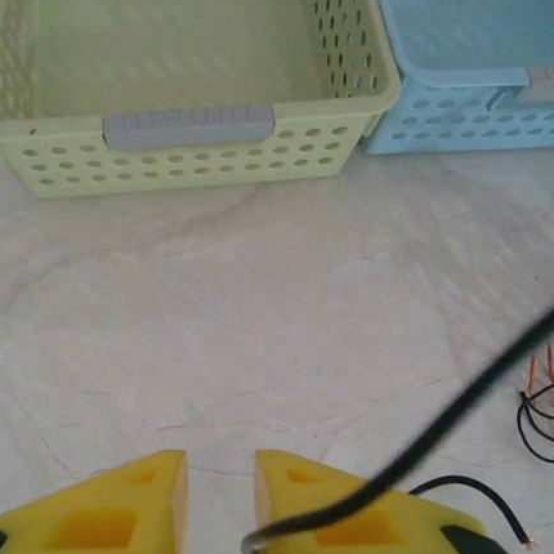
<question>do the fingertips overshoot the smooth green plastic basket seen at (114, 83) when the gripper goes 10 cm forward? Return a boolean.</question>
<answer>false</answer>
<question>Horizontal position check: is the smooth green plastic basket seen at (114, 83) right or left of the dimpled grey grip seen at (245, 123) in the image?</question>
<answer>left</answer>
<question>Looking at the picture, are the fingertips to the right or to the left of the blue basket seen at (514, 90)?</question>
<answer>left</answer>
